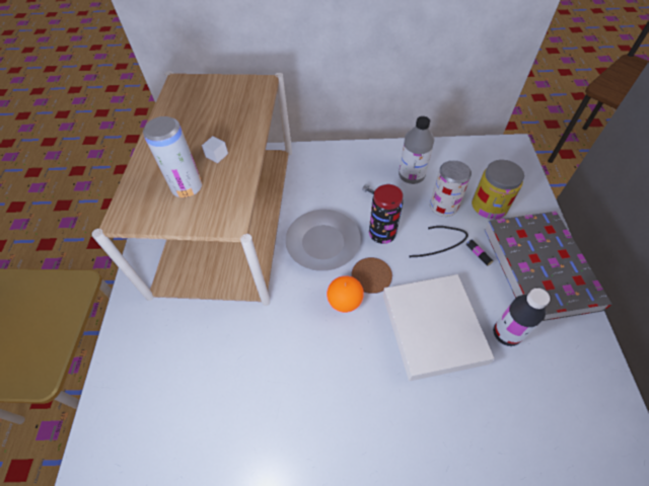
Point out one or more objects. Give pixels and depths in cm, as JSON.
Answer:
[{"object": "box", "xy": [436, 327], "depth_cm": 77.4}, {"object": "plate", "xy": [322, 240], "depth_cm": 92.7}, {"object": "can", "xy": [449, 187], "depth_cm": 87.7}, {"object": "bottle", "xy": [521, 317], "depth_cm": 70.0}]

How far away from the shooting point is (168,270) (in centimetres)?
88.5

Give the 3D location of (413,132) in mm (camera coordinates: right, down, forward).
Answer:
(195, -244, 920)

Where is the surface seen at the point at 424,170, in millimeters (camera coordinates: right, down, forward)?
(237, -172, 990)

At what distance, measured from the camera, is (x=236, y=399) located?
744mm

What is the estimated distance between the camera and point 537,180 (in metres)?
1.015

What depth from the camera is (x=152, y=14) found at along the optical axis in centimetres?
96.3

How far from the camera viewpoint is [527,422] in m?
0.711

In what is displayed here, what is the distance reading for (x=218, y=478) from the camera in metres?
0.675

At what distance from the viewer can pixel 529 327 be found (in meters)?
0.710

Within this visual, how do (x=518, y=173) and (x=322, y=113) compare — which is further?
(x=322, y=113)

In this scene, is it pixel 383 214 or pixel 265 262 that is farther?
pixel 265 262

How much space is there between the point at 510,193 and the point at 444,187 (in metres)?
0.136

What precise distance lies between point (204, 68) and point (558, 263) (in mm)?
954

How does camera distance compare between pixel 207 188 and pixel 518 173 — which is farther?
pixel 518 173

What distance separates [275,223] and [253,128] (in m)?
0.229

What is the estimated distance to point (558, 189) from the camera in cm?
218.4

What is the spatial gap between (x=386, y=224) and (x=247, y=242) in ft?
1.050
